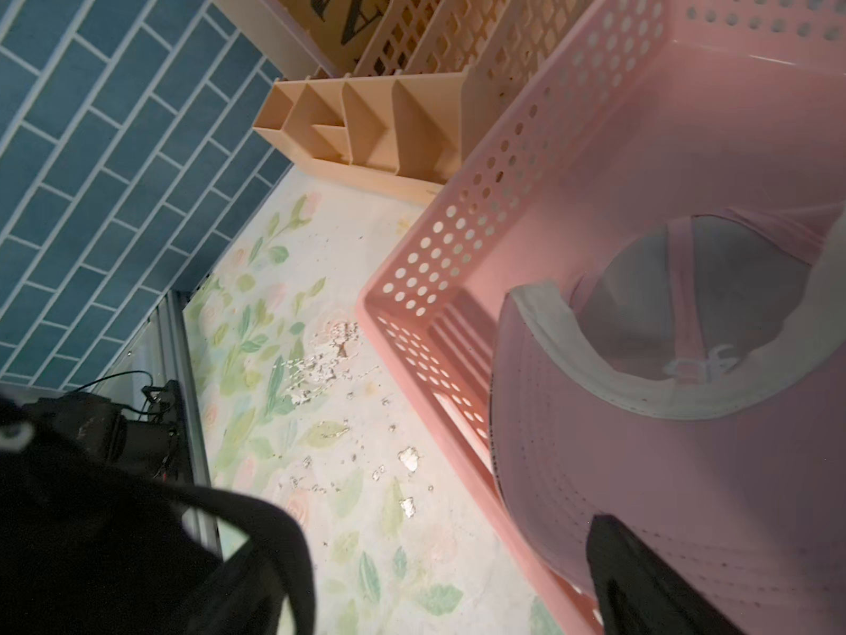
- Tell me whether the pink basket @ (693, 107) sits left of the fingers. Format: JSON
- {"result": false}
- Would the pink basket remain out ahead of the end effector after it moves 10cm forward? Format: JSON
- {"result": true}
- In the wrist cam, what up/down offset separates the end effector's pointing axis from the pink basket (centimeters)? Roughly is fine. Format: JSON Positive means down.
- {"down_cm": -11}
